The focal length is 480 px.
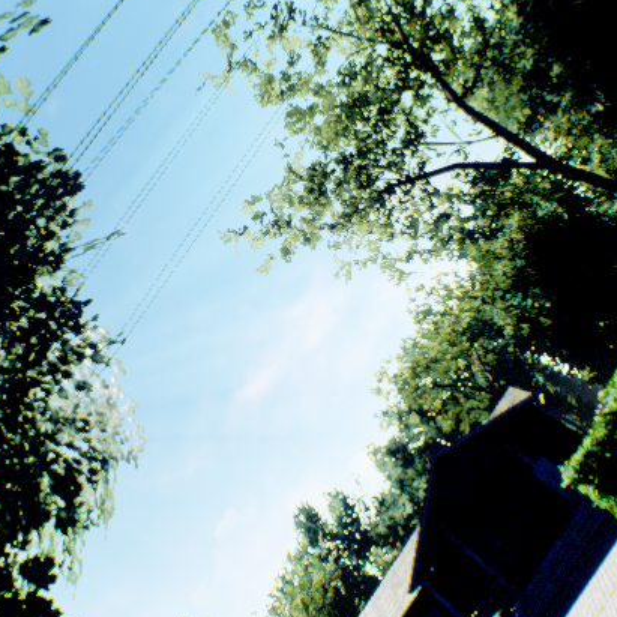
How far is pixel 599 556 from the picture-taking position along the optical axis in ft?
68.6

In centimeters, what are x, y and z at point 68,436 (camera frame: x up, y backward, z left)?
(-407, -1578, 804)

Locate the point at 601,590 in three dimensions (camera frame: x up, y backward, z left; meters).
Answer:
(-8.14, -17.23, -8.55)

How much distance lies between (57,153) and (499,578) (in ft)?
82.4

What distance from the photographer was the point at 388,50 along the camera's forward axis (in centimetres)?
2039

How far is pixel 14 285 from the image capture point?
10.5m

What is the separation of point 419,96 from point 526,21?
48308mm

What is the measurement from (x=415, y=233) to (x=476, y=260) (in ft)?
103

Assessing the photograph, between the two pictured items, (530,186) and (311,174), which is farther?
(530,186)

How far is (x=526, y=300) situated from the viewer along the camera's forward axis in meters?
58.7

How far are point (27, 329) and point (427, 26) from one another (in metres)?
21.4

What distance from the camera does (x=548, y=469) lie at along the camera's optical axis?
2919 cm

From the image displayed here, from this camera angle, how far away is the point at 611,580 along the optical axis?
1674 centimetres

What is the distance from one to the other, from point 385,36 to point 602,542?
2307cm

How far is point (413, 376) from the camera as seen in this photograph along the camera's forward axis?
235 feet

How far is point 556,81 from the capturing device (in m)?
53.0

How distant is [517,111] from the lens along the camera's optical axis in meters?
25.0

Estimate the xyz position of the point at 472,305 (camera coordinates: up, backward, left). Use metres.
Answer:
(1.16, -56.71, -17.62)

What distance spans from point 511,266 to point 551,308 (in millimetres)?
6773
